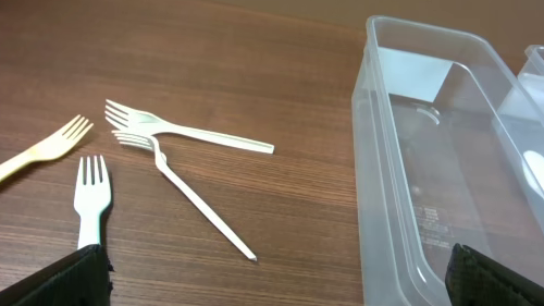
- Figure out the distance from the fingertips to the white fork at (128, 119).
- 295 millimeters, roughly.
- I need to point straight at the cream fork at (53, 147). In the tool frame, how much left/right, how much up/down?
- It's 194 millimeters left and 68 millimeters down in the gripper's frame.
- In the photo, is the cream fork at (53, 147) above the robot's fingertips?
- Yes.
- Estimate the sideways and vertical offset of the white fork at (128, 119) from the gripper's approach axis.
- Aligning the claw with the white fork at (128, 119) in the gripper's frame takes 148 millimeters left and 64 millimeters down.
